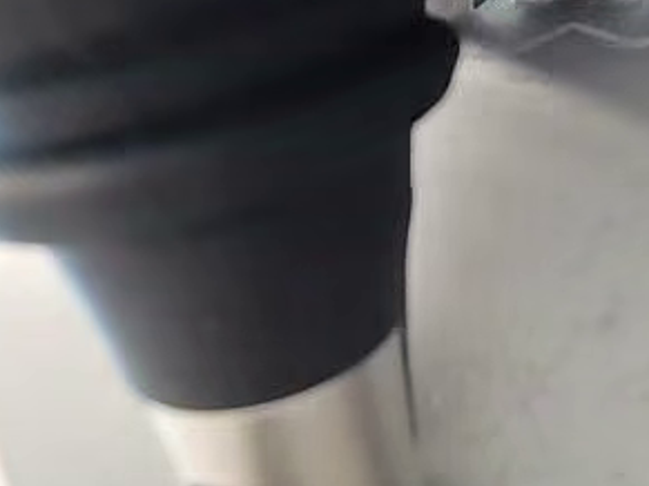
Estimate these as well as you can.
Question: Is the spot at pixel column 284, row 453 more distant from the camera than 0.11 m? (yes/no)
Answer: no

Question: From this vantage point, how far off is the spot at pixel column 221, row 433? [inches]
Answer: 2.7 in

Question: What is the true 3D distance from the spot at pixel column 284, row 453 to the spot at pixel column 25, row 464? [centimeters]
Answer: 4.5 cm

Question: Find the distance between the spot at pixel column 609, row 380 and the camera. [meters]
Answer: 0.079 m

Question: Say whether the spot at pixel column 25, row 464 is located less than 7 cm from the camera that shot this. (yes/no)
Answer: no

